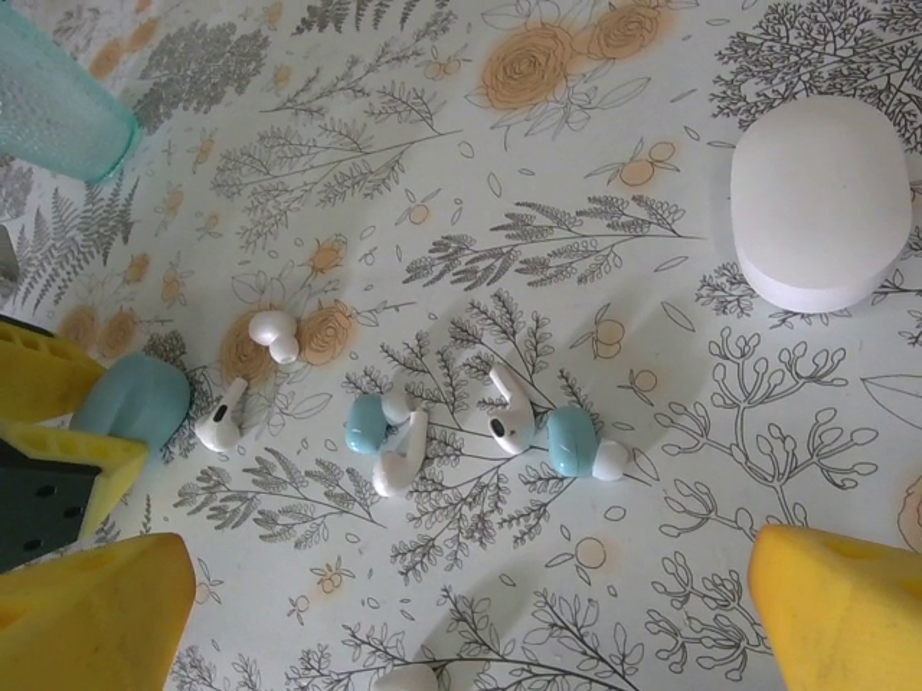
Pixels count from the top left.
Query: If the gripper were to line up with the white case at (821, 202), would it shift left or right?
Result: Right.
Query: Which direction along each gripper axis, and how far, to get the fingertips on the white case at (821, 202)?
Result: 92 millimeters to the right, 44 millimeters up, 76 millimeters forward.
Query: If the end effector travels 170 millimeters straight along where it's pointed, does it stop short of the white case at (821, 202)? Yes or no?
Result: No.
